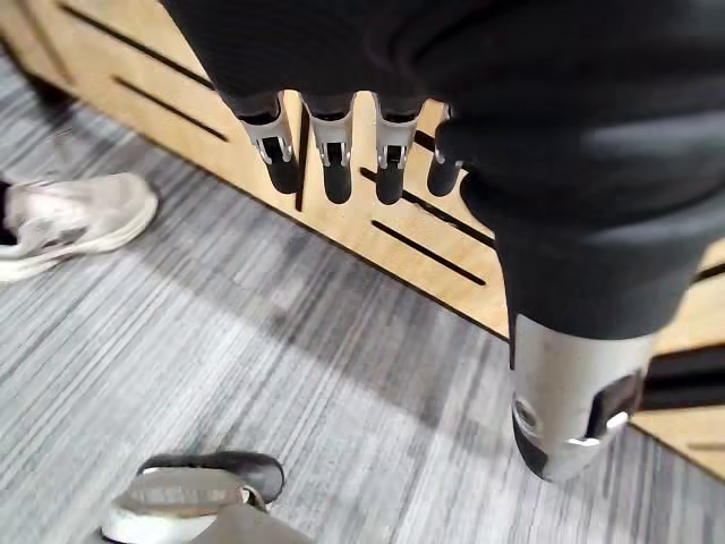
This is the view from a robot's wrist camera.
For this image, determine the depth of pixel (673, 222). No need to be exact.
5 cm.
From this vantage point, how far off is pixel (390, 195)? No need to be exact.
19 cm.
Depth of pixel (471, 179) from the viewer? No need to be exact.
6 cm.
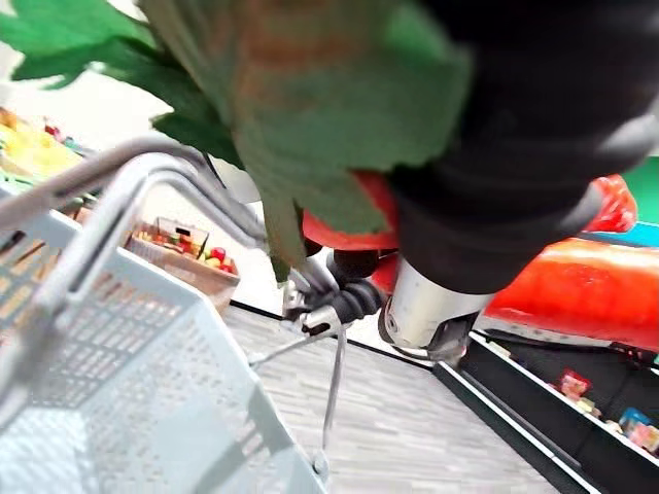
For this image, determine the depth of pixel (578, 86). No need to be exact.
4 cm.
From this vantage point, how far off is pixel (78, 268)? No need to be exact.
12 cm.
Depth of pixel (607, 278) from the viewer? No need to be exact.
12 cm.
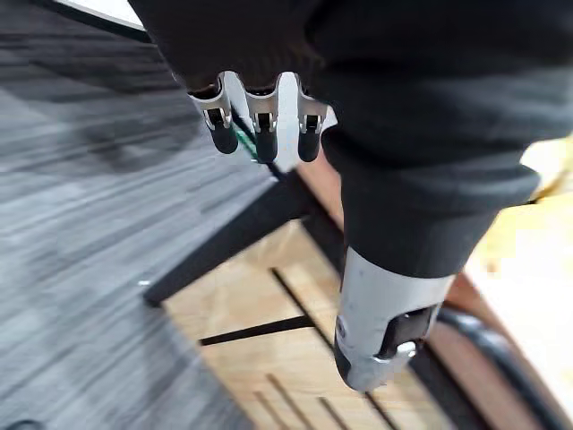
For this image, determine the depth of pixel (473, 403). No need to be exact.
15 cm.
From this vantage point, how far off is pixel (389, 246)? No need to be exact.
6 cm.
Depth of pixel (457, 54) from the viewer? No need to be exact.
3 cm.
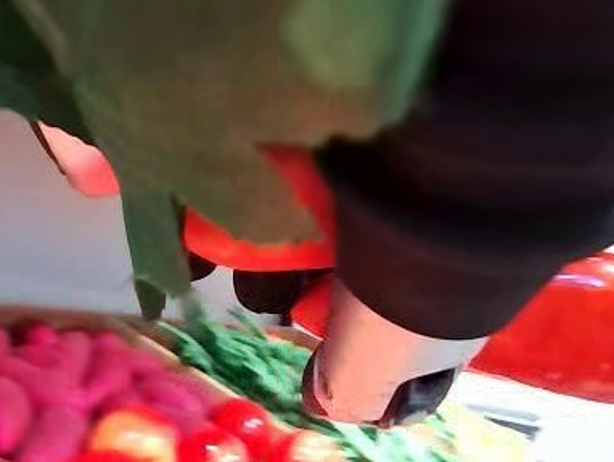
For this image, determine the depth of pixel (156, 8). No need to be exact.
8 cm.
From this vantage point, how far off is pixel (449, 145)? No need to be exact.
8 cm.
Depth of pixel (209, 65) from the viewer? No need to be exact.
9 cm.
